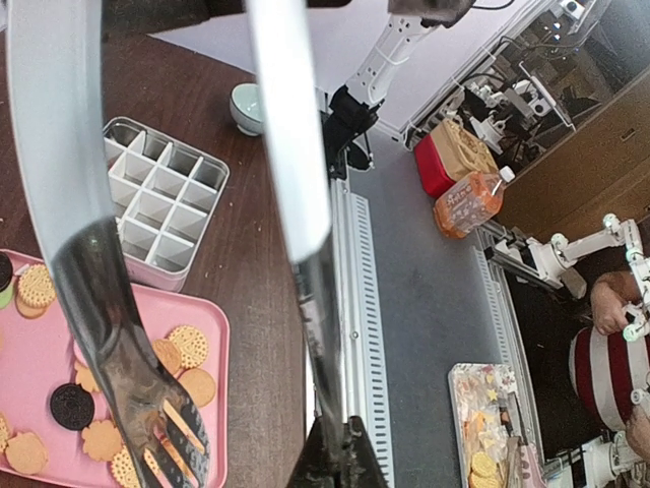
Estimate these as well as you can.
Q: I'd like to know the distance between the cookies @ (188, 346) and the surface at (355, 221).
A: The cookies @ (188, 346) and the surface at (355, 221) sit about 36.1 cm from each other.
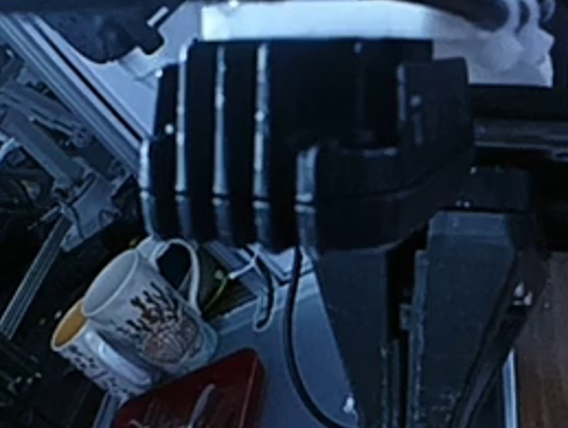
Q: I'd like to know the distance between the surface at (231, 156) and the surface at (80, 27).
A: The surface at (231, 156) and the surface at (80, 27) sit about 37.2 cm from each other.
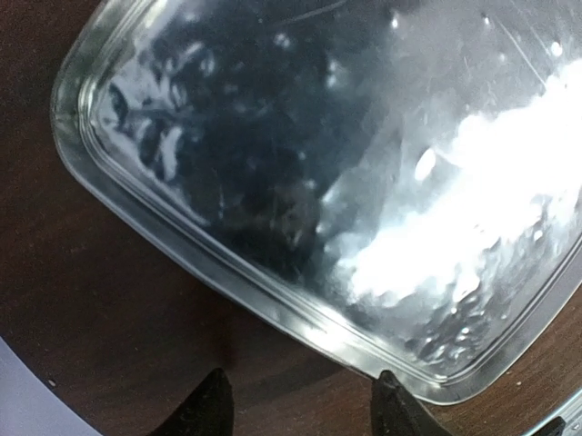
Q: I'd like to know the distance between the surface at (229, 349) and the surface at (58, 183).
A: The surface at (229, 349) and the surface at (58, 183) sit about 7.7 cm from each other.
